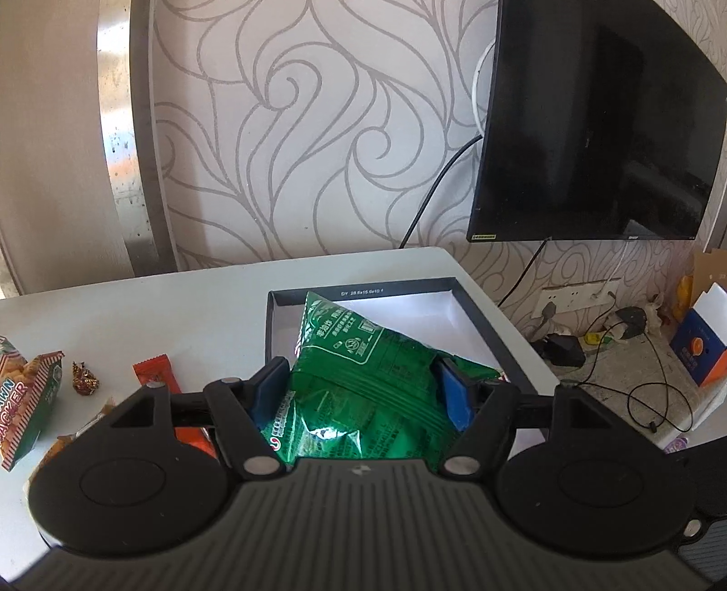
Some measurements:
Estimate the camera's range to the counter at pixel (x=181, y=308).
[a] 315 millimeters [b] 681 millimeters [c] 1473 millimeters
[a] 315 millimeters

Along the viewing direction, how far away is the open box at pixel (x=482, y=327)?
[a] 269 millimeters [b] 442 millimeters
[a] 269 millimeters

Estimate how far from the lens the spot at (x=443, y=94) is.
[a] 130 millimeters [b] 194 millimeters [c] 290 millimeters [d] 432 millimeters
[d] 432 millimeters

Range to the green snack bag at pixel (x=363, y=363)?
[a] 62 millimeters [b] 124 millimeters [c] 88 millimeters [d] 176 millimeters
[b] 124 millimeters

ok so the spot at (x=591, y=360) and the spot at (x=148, y=171), which one is further away from the camera in this shot
[a] the spot at (x=148, y=171) [b] the spot at (x=591, y=360)
[b] the spot at (x=591, y=360)

If I'm looking through this camera, how far away is the spot at (x=351, y=416)?
[a] 197 millimeters [b] 60 millimeters [c] 357 millimeters [d] 108 millimeters
[d] 108 millimeters

